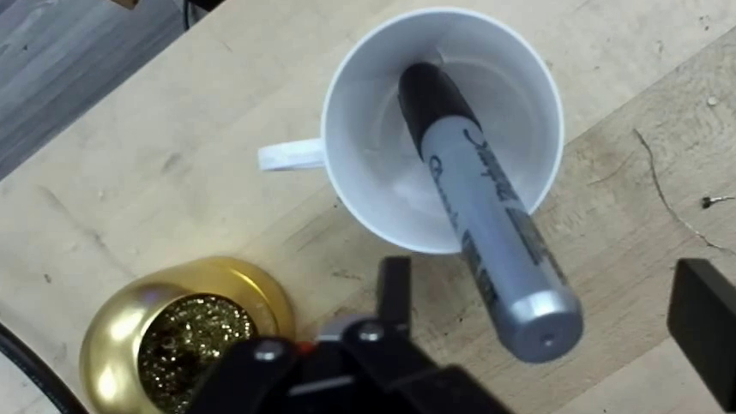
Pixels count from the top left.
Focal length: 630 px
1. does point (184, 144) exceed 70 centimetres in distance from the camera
no
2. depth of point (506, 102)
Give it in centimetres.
It's roughly 21 centimetres from the lens.
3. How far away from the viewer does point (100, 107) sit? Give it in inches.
It's 12 inches away.
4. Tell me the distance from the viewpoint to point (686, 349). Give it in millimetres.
It's about 148 millimetres away.
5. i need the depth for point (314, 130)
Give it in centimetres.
Maybe 28 centimetres.
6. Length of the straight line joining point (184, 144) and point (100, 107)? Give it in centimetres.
Around 4 centimetres, point to point.
